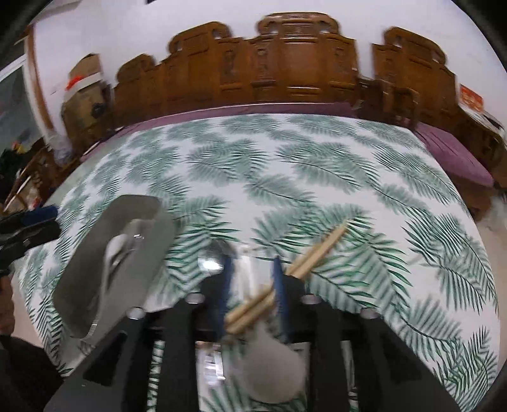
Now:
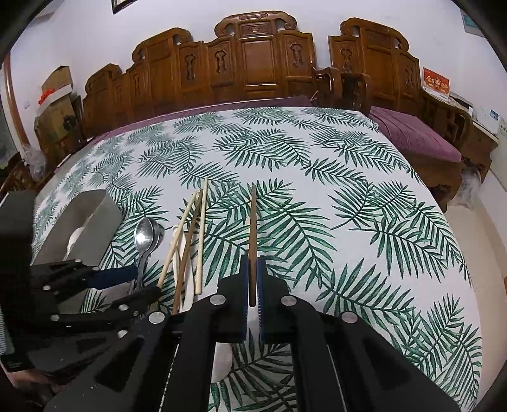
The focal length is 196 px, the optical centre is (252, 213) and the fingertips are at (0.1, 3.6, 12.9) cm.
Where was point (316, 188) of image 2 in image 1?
[391, 218]
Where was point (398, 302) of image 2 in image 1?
[451, 333]
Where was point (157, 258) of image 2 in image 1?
[235, 290]
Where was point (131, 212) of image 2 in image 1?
[188, 224]
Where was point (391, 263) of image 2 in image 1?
[449, 298]
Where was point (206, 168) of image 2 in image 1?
[274, 181]
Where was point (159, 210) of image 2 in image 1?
[227, 227]
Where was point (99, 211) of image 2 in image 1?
[155, 225]
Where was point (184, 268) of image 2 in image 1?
[272, 304]
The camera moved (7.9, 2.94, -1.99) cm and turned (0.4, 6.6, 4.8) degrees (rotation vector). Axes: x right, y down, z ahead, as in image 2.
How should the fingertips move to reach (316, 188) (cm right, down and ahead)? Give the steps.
In image 1: (391, 218)
Lens distortion: too large to triangulate
Estimated depth ≈ 27.0 cm
Right of the camera ≈ 9.2 cm
Down from the camera ≈ -3.7 cm
From the fingertips = (right, down, depth) - fingertips = (9.2, -3.7, 27.0) - (0.1, 3.6, 12.9) = (9.1, -7.3, 14.1) cm
Between the fingers? no
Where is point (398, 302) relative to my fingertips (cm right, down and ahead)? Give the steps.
In image 1: (451, 333)
Lens distortion: too large to triangulate
Estimated depth ≈ 14.1 cm
Right of the camera ≈ 14.8 cm
Down from the camera ≈ 8.9 cm
From the fingertips = (right, down, depth) - fingertips = (14.8, 8.9, 14.1) - (0.1, 3.6, 12.9) = (14.7, 5.3, 1.2) cm
Between the fingers? no
